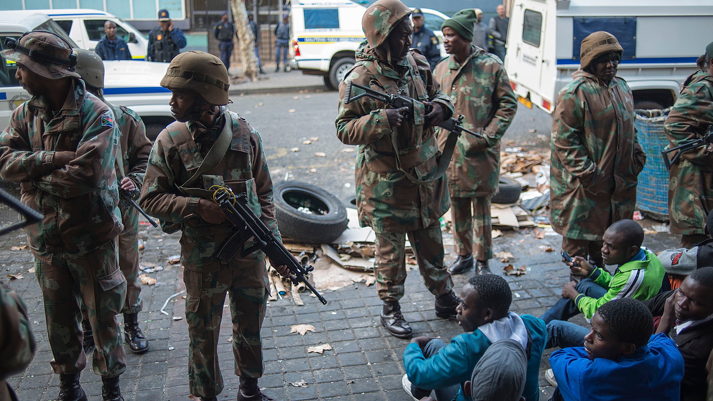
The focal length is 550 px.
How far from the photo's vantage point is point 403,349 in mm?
4109

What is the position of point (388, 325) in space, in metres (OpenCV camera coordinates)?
(0.25, 0.98, 4.33)

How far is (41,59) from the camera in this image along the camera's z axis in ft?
10.0

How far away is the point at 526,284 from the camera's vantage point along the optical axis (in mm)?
5141

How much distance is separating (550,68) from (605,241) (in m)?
5.67

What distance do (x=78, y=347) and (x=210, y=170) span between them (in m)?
1.46

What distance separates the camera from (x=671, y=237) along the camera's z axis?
6190 millimetres

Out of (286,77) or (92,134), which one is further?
(286,77)

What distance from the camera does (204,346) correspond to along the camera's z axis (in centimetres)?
319

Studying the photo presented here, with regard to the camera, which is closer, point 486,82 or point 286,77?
point 486,82

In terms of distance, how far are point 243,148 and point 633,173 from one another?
3.32 m

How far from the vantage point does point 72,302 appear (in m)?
3.38

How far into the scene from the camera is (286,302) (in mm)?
4846

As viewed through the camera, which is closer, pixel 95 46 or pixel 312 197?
pixel 312 197

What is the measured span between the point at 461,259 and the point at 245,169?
114 inches

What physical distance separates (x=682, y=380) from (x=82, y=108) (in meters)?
3.62

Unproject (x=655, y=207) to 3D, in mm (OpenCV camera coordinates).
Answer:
(3587, 79, 6659)

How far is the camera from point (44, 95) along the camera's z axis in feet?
10.3

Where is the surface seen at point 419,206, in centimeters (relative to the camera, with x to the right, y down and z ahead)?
(48, 4, 422)

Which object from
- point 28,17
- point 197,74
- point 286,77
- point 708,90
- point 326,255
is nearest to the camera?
point 197,74

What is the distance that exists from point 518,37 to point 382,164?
704 cm

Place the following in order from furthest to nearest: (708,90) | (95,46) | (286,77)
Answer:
(286,77) → (95,46) → (708,90)

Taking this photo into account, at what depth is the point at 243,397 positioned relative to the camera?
11.1ft
